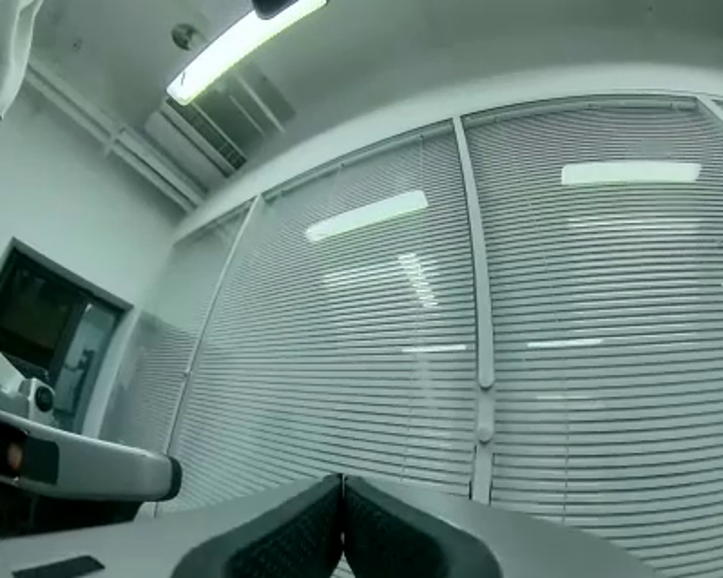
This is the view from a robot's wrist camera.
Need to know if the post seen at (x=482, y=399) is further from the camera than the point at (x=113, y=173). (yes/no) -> No.
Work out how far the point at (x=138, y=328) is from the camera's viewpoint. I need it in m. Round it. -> About 1.67m.
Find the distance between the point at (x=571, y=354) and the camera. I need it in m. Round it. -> Its depth is about 0.48m.
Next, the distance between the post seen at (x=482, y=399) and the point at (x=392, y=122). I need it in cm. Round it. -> 135cm or so.
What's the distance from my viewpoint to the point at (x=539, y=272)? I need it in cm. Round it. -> The camera is 61cm from the point at (x=539, y=272).
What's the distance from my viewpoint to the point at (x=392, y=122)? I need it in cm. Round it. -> I'd say 132cm.
